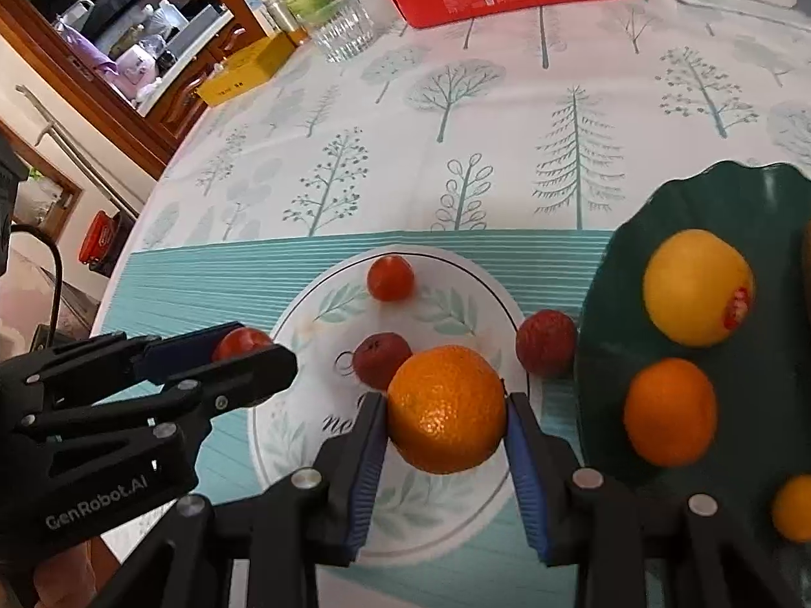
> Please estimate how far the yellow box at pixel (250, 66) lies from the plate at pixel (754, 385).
About 28.5 inches, straight-line.
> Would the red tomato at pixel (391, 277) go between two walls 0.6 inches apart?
no
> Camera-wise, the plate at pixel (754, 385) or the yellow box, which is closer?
That would be the plate.
